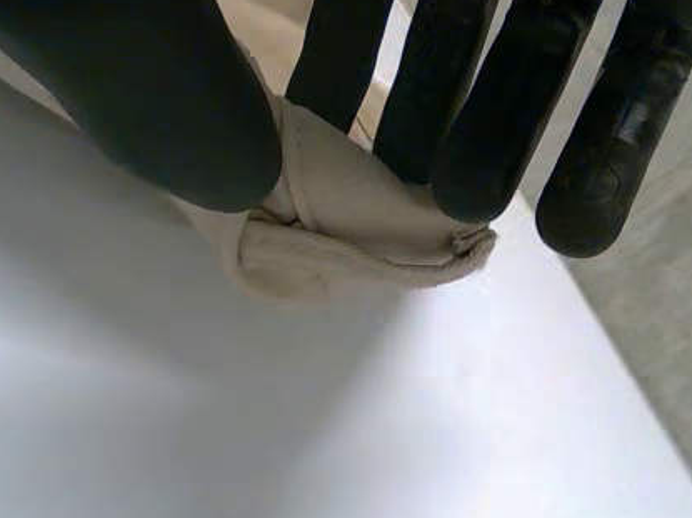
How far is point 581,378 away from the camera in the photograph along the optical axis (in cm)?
48.3

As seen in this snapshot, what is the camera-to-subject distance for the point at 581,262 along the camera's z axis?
23.35 inches

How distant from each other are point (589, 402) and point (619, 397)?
0.048 m

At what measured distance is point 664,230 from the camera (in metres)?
0.544

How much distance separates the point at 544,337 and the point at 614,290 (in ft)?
0.408

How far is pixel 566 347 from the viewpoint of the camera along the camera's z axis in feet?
1.629

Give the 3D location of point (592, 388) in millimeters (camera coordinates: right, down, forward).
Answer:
(184, 97, 483)

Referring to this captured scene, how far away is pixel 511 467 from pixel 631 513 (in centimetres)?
11.2

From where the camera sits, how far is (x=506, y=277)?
503mm

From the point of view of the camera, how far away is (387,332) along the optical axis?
1.223ft

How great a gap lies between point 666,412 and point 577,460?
0.154 meters

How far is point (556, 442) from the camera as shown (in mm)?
414

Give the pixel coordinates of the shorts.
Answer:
(352,220)

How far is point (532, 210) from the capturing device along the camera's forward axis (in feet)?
2.052

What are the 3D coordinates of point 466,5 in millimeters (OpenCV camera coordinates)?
(27, -56, 143)
